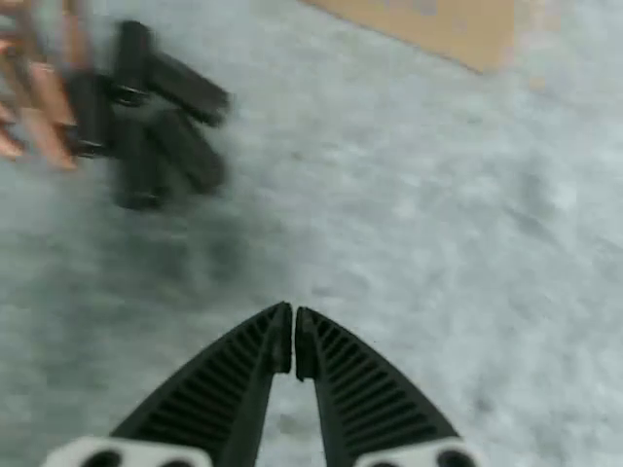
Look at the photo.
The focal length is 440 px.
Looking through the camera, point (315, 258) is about 183 millimeters away.
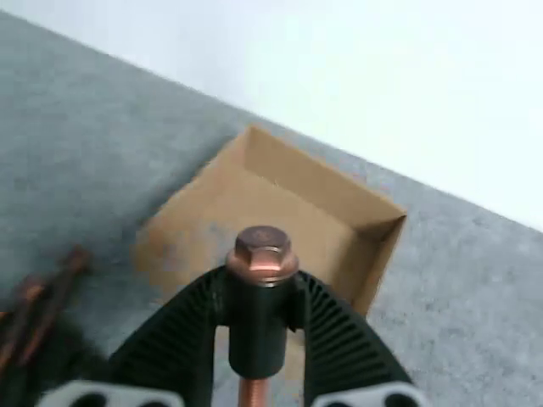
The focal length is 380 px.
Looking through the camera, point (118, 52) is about 414 millimeters away.
